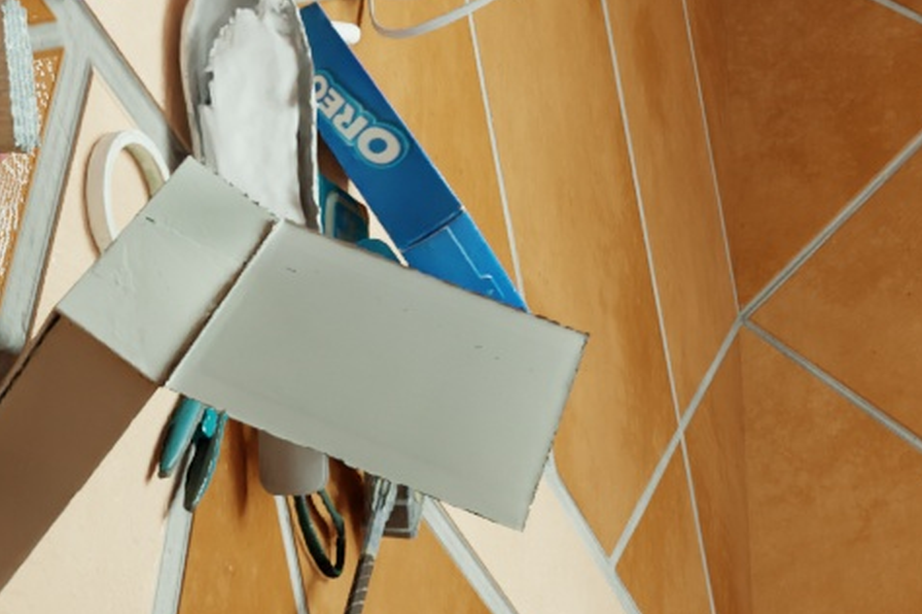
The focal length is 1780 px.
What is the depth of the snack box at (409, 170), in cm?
130.3
